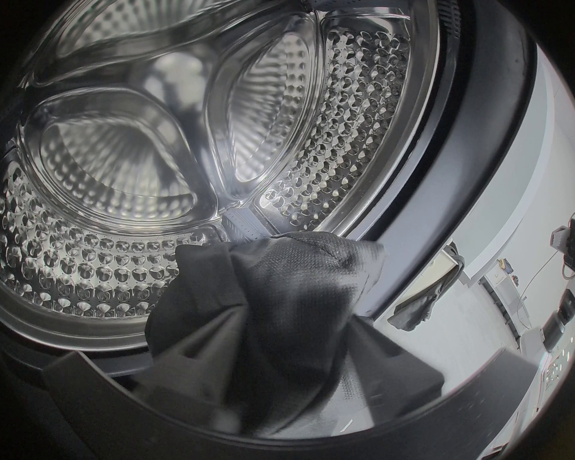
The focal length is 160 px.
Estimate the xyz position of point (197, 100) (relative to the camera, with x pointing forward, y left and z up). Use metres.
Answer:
(0.143, 0.112, 0.161)

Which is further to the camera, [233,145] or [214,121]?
[233,145]

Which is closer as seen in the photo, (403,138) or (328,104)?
(403,138)

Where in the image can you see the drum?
(119, 161)

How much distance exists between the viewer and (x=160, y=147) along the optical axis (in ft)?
0.525

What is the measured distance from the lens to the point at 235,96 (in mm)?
170

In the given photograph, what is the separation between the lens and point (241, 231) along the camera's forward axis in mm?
260

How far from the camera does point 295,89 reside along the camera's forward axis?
0.257 m

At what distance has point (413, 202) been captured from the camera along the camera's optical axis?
0.353 ft

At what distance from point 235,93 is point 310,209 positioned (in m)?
0.221

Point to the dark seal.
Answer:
[455, 156]

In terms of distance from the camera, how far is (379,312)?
0.354 feet

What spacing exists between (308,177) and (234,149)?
14.5 cm

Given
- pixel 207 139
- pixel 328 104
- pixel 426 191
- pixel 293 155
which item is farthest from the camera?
pixel 293 155

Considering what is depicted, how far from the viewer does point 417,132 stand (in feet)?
0.303

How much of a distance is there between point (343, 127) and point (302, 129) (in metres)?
0.096

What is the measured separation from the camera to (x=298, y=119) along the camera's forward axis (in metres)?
0.290

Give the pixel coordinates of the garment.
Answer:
(282,288)

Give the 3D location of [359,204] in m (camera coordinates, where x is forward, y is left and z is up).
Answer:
(0.144, -0.070, 0.024)

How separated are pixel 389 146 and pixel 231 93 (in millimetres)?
208
